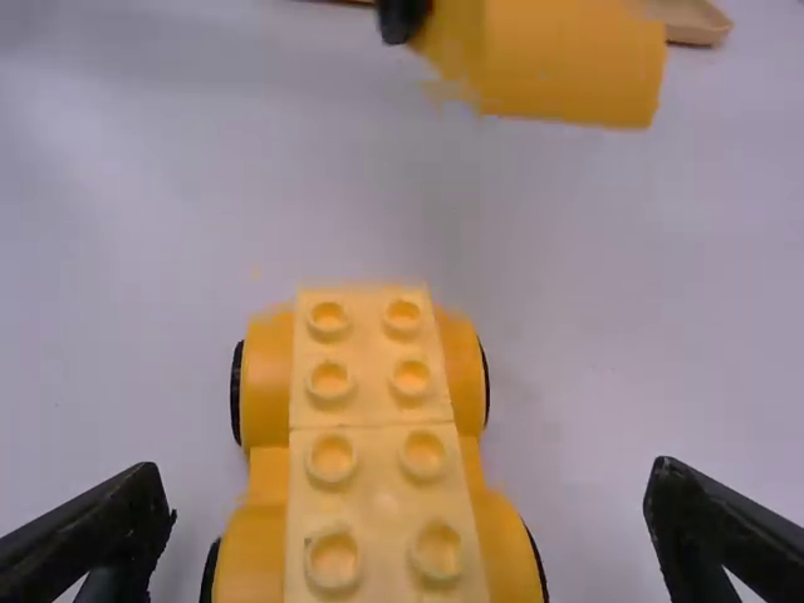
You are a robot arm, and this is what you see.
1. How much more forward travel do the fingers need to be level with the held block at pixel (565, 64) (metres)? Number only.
0.011
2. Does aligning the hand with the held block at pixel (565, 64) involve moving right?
yes
